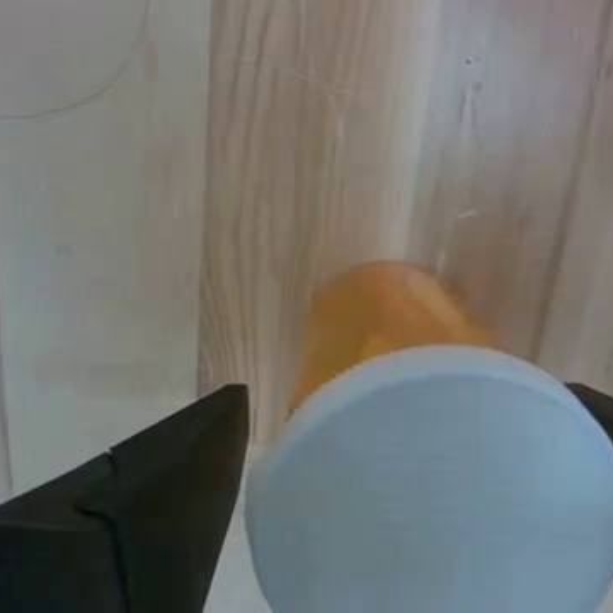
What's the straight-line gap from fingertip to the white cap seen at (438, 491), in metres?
About 0.049 m.

